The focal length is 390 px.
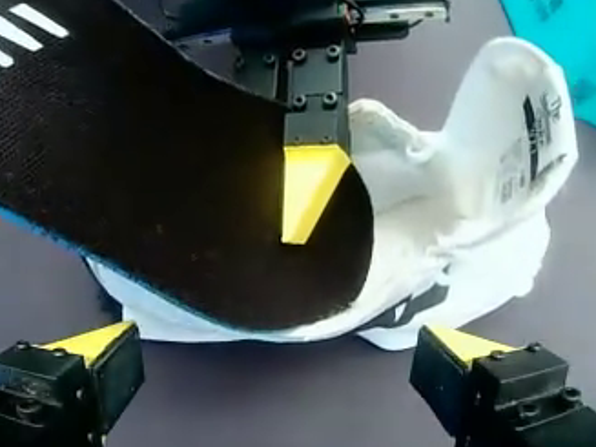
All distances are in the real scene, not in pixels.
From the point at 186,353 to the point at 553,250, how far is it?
31.4 cm

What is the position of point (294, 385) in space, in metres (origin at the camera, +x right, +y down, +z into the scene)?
(-0.001, 0.096, 0.214)

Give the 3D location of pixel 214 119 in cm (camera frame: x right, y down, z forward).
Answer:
(-2.4, -2.9, 10.4)

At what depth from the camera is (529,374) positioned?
6.5 centimetres

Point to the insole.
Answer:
(35, 106)

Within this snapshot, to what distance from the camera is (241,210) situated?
116 millimetres

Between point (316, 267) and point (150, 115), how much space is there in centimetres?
8.7

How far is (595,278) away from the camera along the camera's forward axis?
11.99 inches

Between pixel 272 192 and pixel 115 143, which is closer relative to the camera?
pixel 115 143

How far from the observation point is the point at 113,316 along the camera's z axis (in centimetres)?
19.8

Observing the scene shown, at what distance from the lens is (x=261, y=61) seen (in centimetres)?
15.2

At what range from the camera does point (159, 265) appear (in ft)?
0.29

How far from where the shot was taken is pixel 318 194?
13.7cm

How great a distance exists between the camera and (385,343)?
0.22 m

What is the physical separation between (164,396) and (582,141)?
1.600 feet

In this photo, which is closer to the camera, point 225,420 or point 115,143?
point 115,143

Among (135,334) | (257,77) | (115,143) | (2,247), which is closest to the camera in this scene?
(115,143)

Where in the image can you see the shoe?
[494, 152]

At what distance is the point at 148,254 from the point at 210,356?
139 mm
